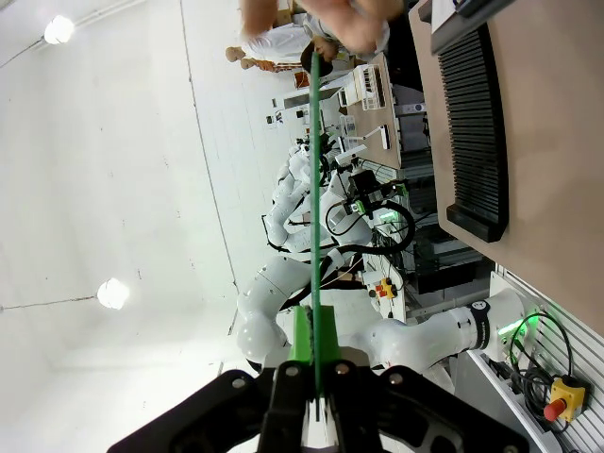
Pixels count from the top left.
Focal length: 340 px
Prompt: From this vantage point, how far off is pixel (58,44) (m)? Format: JSON
Response: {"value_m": 3.79}

Prompt: the depth at pixel (20,248) (m)? Format: JSON
Response: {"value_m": 4.48}

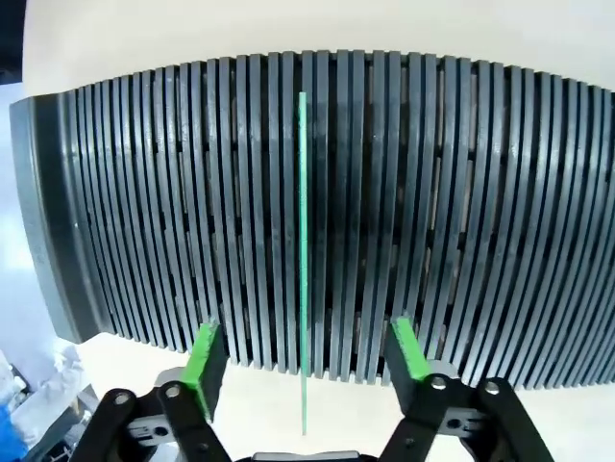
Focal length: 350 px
Prompt: From this vantage point, how far off is pixel (291,142) (m)? Format: JSON
Response: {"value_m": 0.16}

Prompt: the depth at pixel (545,239) (m)? Format: JSON
Response: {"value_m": 0.14}

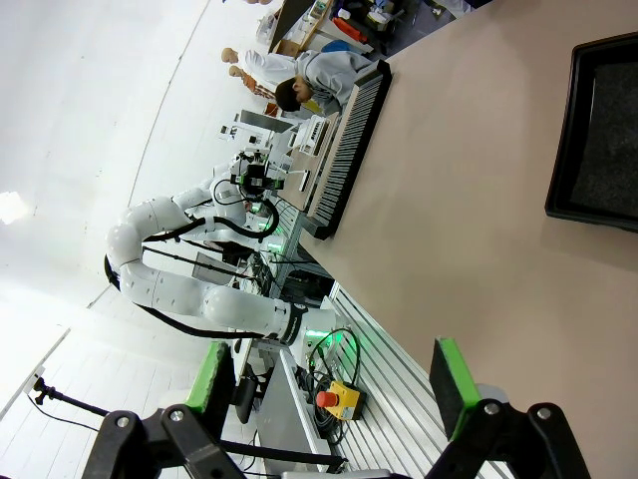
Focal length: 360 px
Prompt: From this vantage point, how far off is pixel (140,26) (m)? Format: JSON
Response: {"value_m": 3.91}

Prompt: the depth at the rack at (344,151) (m)? Format: JSON
Response: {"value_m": 0.95}

